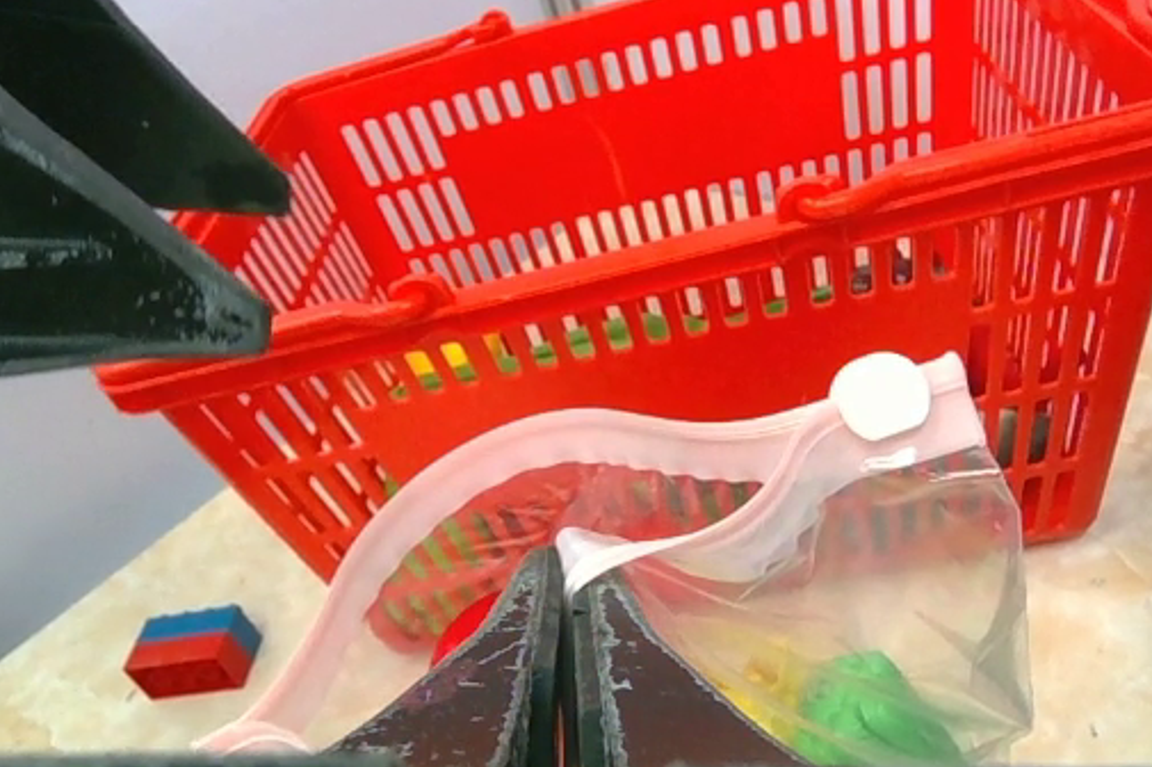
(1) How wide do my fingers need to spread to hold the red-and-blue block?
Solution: About 0.047 meters, judging by the image.
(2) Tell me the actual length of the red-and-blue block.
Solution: Maybe 0.073 meters.
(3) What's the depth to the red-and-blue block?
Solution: Its depth is about 0.569 meters.
